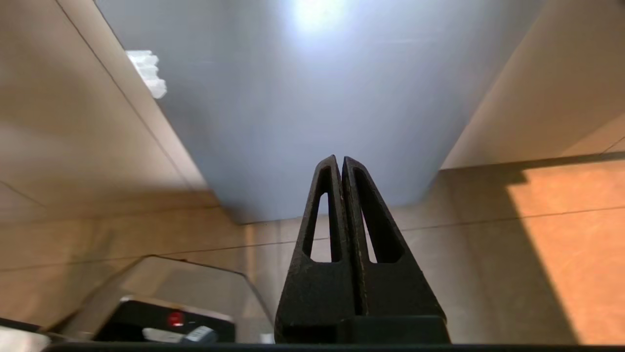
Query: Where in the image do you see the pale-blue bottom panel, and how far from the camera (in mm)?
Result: column 312, row 98, 567 millimetres
